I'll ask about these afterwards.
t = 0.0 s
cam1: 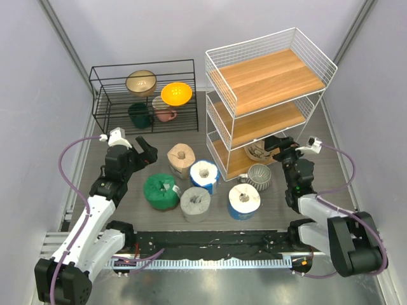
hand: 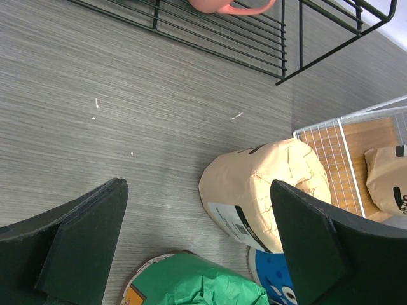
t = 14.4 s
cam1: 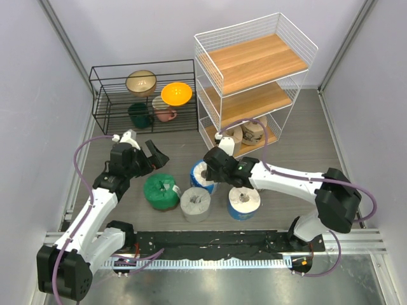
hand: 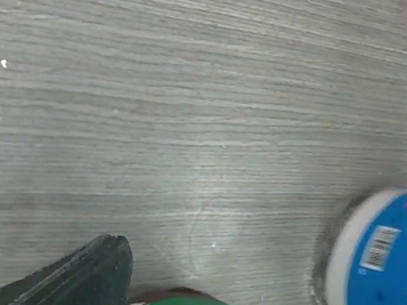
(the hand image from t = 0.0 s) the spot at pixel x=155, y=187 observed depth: 288 mm
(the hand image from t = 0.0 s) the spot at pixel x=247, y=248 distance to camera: 331 mm
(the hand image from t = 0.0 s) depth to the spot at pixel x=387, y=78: 571 mm
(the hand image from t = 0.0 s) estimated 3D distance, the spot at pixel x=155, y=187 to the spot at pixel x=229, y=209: 90 mm
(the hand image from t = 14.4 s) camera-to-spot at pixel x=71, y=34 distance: 246 mm
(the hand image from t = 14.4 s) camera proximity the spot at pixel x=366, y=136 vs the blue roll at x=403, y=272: The blue roll at x=403, y=272
